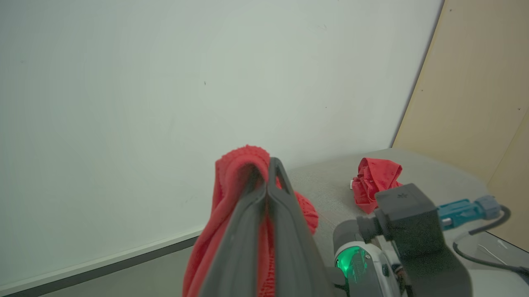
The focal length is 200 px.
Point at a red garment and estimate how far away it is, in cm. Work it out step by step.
Position in the image: (379, 171)
Edge pixels: (354, 197), (393, 162)
Apparent size = sqrt((393 - 354)^2 + (197 - 162)^2) = 52 px
Actual size ≈ 14.1 cm
Depth = focal length * actual size / apparent size = 200 * 14.1 / 52 = 54.2 cm
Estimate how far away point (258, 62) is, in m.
0.641
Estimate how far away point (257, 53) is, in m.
0.626
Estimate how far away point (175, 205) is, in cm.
66.7
